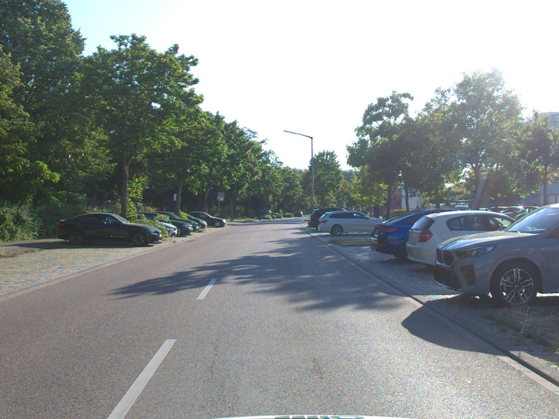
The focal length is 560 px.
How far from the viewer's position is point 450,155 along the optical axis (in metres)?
28.3

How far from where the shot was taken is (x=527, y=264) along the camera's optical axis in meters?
7.74

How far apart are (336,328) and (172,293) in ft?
13.8

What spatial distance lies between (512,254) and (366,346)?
134 inches

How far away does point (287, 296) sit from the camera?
10073 mm

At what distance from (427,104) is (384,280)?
59.8ft

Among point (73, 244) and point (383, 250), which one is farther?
point (73, 244)

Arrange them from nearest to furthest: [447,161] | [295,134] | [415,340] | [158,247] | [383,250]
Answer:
[415,340] < [383,250] < [158,247] < [447,161] < [295,134]

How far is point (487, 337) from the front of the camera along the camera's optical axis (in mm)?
6930

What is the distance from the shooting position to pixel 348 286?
11.6 metres

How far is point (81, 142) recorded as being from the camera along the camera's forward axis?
3398 cm

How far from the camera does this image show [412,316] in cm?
838

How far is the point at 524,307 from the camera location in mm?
8147

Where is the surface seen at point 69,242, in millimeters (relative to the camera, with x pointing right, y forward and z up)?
(-10344, 27955, -1554)

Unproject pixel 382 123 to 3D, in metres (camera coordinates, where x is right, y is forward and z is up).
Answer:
(4.69, 25.70, 3.73)

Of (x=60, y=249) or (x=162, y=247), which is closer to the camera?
(x=60, y=249)

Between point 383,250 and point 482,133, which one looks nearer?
point 383,250

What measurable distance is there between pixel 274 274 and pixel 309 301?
3.97m

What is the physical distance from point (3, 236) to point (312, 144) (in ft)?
107

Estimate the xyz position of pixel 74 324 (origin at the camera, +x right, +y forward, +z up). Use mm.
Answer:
(-2889, 8007, -1539)

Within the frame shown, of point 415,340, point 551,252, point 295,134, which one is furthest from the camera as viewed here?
point 295,134

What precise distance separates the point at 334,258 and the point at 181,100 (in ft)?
45.0

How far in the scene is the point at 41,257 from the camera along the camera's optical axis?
810 inches
